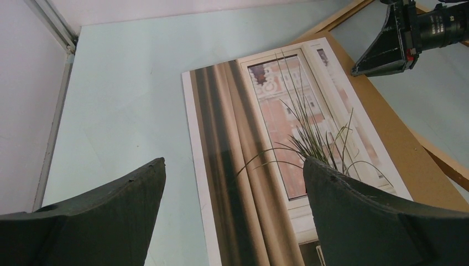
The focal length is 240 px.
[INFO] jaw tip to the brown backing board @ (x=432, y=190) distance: 363 millimeters.
